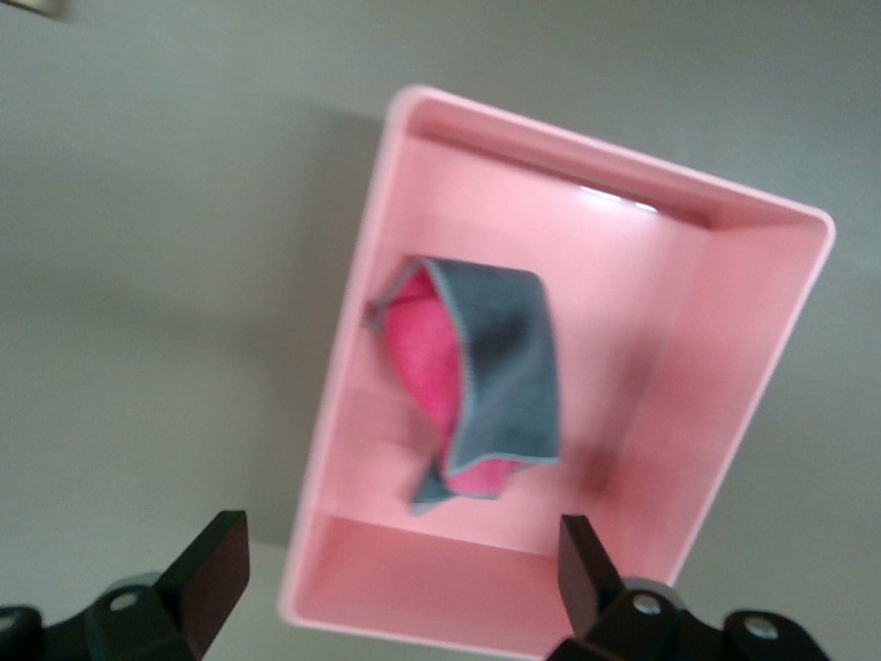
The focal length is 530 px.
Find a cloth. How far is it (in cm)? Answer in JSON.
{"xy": [500, 379], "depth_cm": 36.1}
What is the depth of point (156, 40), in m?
0.323
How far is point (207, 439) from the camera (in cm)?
40.1
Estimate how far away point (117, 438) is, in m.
0.395
